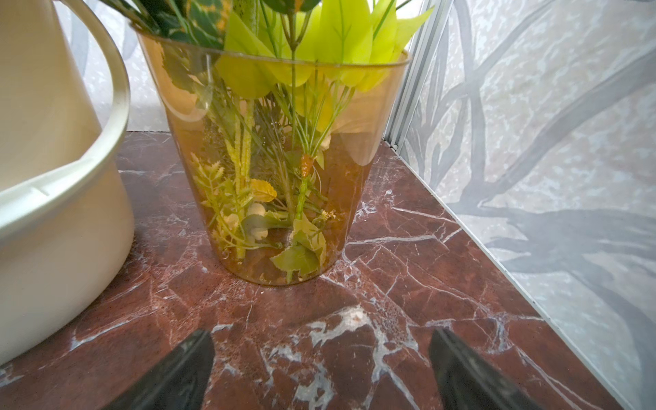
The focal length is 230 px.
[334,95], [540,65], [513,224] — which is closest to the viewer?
[334,95]

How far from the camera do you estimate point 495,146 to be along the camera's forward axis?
318 mm

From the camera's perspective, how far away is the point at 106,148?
12.8cm

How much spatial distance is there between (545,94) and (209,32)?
1.150 feet

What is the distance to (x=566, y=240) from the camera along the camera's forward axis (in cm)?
25.1

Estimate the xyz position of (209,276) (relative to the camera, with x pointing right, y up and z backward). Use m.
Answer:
(-0.097, -0.058, -0.204)

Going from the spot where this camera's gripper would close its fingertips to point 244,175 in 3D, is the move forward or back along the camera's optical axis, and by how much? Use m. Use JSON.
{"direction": "forward", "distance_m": 0.039}

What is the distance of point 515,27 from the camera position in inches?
11.28

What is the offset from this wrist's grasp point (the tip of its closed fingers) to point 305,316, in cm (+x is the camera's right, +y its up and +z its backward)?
(-1.3, -3.3, -9.3)

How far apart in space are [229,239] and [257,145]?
0.086m

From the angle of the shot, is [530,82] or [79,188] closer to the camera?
[79,188]

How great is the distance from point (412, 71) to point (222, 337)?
0.477 meters

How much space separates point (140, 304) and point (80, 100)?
13.7 centimetres

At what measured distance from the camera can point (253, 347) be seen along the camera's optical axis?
16.8 cm

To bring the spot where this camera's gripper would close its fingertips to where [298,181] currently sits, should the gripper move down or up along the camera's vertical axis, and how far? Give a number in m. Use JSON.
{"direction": "up", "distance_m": 0.064}

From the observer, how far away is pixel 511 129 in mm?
298

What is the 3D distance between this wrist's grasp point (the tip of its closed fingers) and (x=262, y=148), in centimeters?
8.9

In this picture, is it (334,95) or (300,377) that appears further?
(300,377)

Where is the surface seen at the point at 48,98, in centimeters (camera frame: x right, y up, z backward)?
(-13.7, 5.1, -11.6)

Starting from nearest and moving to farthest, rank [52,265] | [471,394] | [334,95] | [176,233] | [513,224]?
[471,394] → [334,95] → [52,265] → [176,233] → [513,224]

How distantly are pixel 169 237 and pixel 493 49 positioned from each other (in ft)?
1.497

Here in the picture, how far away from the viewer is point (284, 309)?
0.626ft

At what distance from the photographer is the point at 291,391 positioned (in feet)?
0.499

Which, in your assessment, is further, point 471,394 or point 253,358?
point 253,358

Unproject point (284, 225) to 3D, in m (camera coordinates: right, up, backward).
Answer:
(-0.025, -0.013, -0.162)

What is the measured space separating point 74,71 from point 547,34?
1.409 feet

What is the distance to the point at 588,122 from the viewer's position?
0.754 feet
